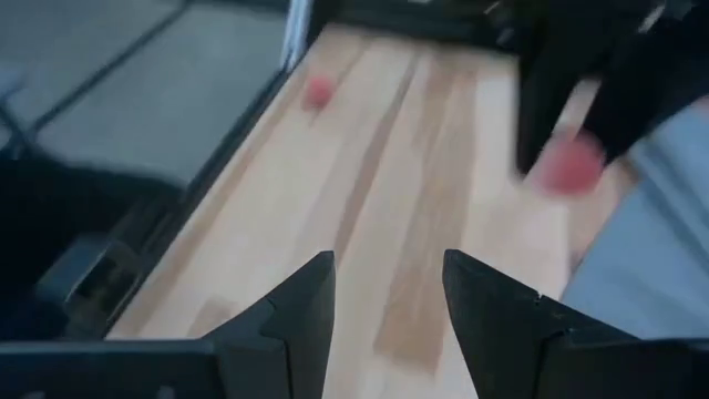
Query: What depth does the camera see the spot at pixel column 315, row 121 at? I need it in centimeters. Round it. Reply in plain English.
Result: Looking through the camera, the spot at pixel column 315, row 121 is about 39 cm away.
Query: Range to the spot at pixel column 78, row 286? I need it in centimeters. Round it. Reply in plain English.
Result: The distance between the lens and the spot at pixel column 78, row 286 is 22 cm.
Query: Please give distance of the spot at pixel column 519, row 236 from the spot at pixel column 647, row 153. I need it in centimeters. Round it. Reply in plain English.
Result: The spot at pixel column 647, row 153 lies at a distance from the spot at pixel column 519, row 236 of about 17 cm.
